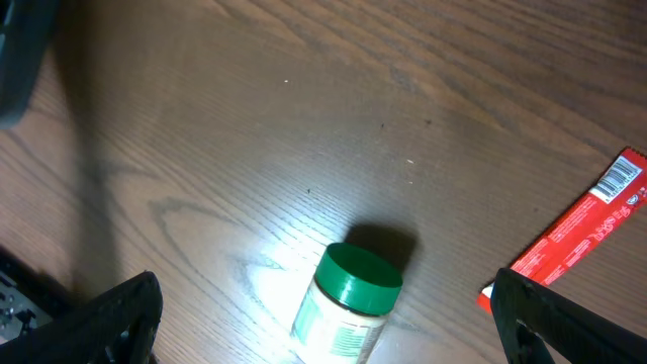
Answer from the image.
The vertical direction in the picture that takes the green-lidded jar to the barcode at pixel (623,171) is up.
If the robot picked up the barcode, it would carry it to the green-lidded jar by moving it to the left in the frame.
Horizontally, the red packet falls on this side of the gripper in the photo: right
